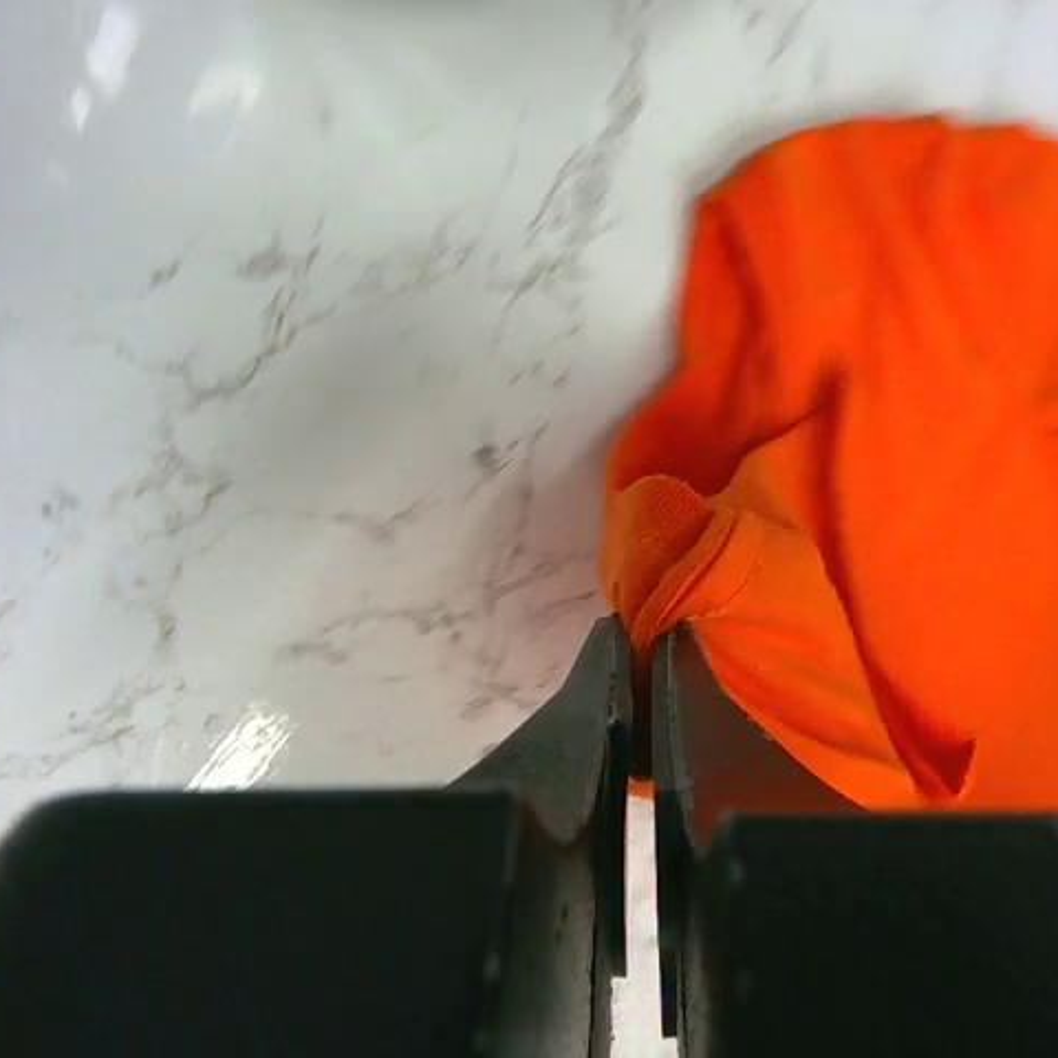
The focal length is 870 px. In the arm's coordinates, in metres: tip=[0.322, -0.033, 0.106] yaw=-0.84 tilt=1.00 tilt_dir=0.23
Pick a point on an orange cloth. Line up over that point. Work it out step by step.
Orange cloth: pixel (854, 494)
Going straight down, the gripper lands at: (418, 588)
Offset right in the picture ≈ 0.161 m
Offset up in the picture ≈ 0.024 m
Picture right, in the arm's axes = (cos(yaw), sin(yaw)) = (cos(-0.84), sin(-0.84)) = (0.667, -0.745)
Picture up, in the arm's axes = (-sin(yaw), cos(yaw)) = (0.745, 0.667)
Move = offset right * picture right + offset up * picture up = 0.161 * (0.667, -0.745) + 0.024 * (0.745, 0.667) = (0.125, -0.104) m
Goal = tip + move = (0.322, -0.033) + (0.125, -0.104) = (0.447, -0.137) m
Distance to move = sqrt(0.125^2 + (-0.104)^2) = 0.163 m
Lined up to begin with (within 0.02 m)? 0.163 >= 0.02, so no
